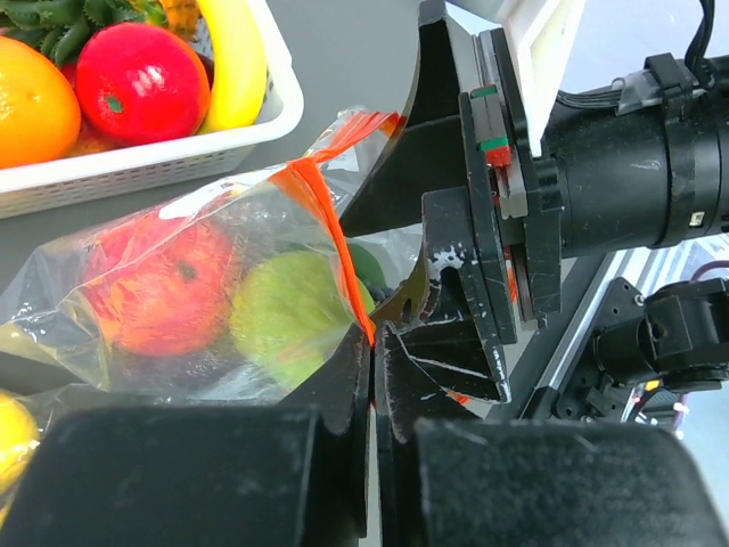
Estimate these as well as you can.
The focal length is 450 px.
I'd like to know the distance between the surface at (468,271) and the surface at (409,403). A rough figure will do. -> 4 cm
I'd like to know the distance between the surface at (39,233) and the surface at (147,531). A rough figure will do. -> 39 cm
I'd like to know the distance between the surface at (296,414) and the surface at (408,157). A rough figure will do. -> 17 cm
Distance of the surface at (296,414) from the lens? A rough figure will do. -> 4 cm
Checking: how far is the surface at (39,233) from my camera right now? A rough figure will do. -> 34 cm
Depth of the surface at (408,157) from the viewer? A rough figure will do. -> 20 cm
